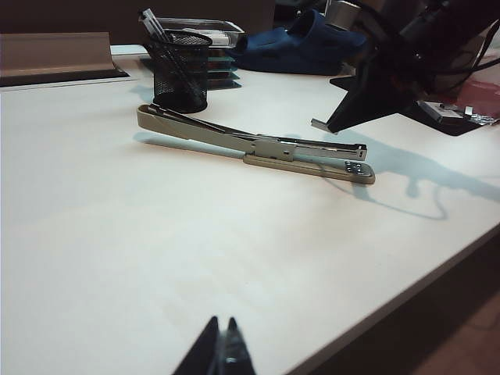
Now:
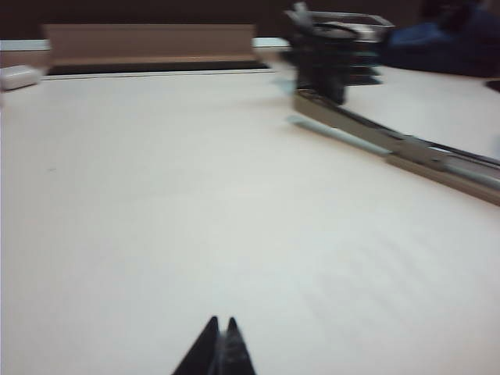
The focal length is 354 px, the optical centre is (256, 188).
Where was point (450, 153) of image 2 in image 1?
[297, 144]
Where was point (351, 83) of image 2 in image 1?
[211, 88]
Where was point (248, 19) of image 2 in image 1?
[99, 26]
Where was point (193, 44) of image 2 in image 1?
[37, 54]
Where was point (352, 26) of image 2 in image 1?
[207, 32]
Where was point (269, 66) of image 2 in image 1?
[128, 73]
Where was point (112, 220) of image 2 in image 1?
out of view
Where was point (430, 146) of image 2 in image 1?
[279, 141]
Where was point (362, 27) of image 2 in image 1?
[217, 33]
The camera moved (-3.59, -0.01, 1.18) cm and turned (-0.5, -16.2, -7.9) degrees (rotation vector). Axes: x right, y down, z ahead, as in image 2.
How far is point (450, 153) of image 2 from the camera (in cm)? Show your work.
Same point in image 1: (297, 144)
Lens distortion: small
Without the rotation = (297, 144) rotated by (0.5, 16.2, 7.9) degrees = (411, 151)
Parallax in x = 411 - 450 = -39 px
Pixels from centre = 411 - 256 = 155 px
Depth = (focal length * move right - pixels from centre * move ahead) / parallax = (354 * (-3.59) - 155 * 1.18) / (-39) = (-1270.86 - 182.9) / (-39) = -1453.76 / (-39) = 37.3 cm
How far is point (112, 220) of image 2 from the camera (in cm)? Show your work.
Same point in image 1: out of view, so can't triangulate
Depth ≈ 30.1 cm
